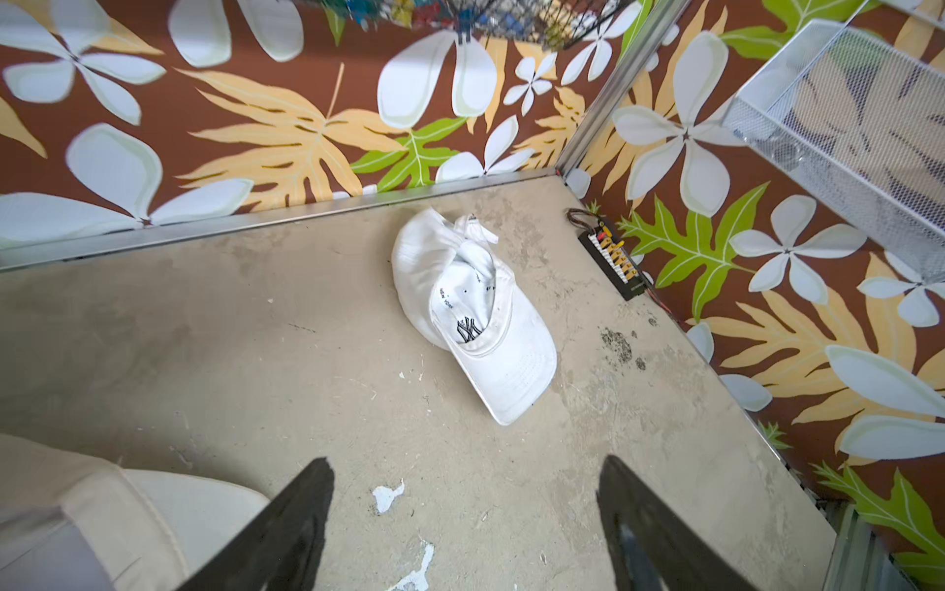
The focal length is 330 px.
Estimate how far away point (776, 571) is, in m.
0.42
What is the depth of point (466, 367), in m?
0.36
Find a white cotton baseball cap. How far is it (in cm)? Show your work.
Location: (464, 302)
Opposite edges: (405, 224), (547, 387)
Span in the image = √((547 − 405)² + (387 − 224)²) = 216 px
Physical span ≈ 26.4 cm
Depth = focal length × physical span / span in the image = 330 × 26.4 / 216 = 40.3 cm
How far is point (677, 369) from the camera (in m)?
0.54
